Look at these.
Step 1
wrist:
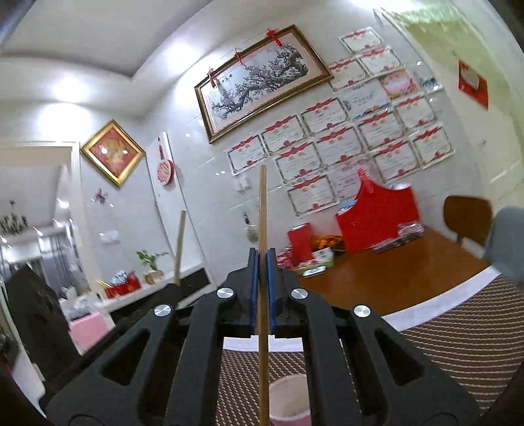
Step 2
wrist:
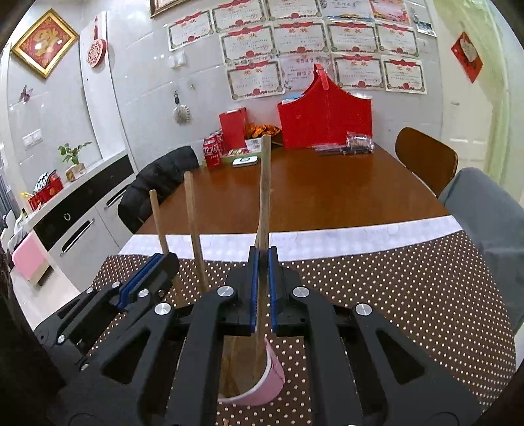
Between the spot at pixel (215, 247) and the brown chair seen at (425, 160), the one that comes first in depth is the spot at pixel (215, 247).
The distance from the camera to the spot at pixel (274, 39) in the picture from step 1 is 1096 mm.
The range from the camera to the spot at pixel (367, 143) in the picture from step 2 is 722 mm.
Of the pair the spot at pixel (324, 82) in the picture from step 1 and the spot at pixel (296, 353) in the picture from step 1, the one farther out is the spot at pixel (324, 82) in the picture from step 1.
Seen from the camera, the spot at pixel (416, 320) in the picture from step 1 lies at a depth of 268 mm.
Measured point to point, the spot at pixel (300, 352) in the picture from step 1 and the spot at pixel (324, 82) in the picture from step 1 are 1295 mm apart.
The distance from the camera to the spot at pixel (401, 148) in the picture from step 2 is 755 mm.
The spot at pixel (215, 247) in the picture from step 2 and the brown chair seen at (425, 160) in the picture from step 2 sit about 789 mm from each other.
